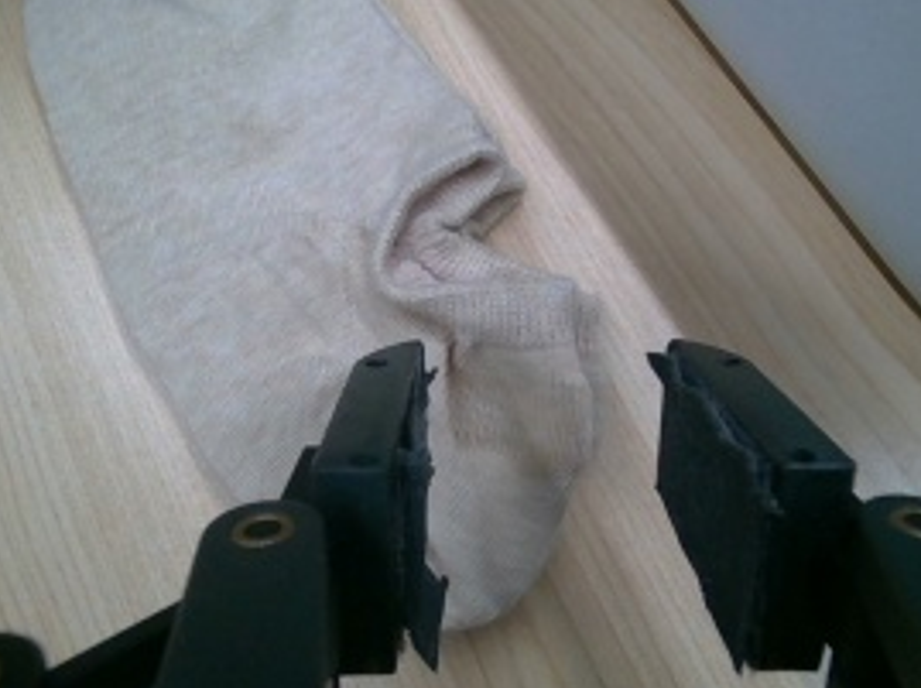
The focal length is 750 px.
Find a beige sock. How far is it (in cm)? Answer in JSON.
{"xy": [292, 179], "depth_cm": 16.7}
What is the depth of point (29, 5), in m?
0.182
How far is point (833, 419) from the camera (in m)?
0.150
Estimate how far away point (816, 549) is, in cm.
7.0
